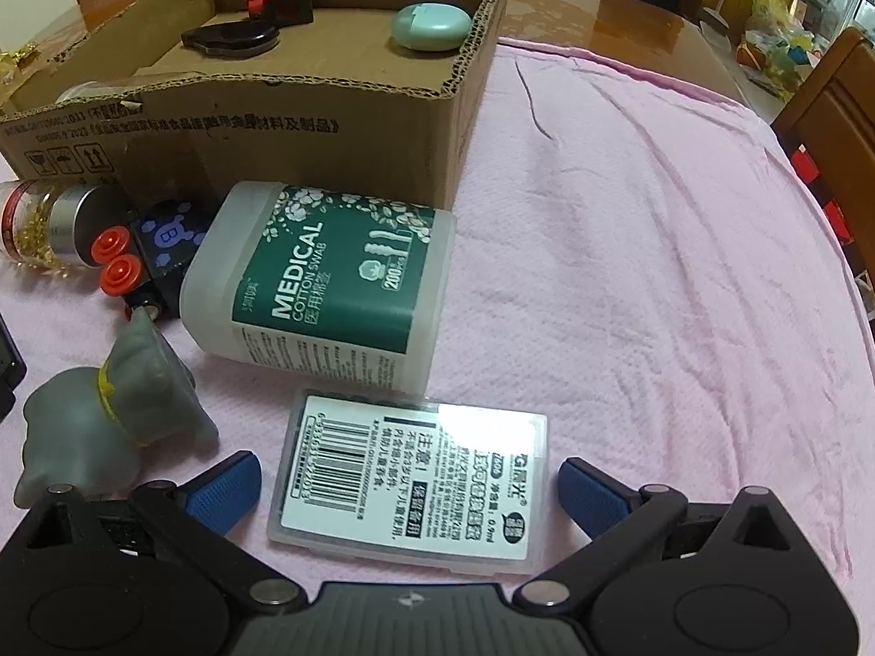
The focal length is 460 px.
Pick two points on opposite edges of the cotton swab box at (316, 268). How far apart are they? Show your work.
True size ≈ 6.2 cm
Edge pixels: (297, 372), (331, 191)
Apparent size = √((331 − 297)² + (372 − 191)²) = 184 px
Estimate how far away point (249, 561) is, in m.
0.069
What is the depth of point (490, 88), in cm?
25.0
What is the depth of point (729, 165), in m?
0.228
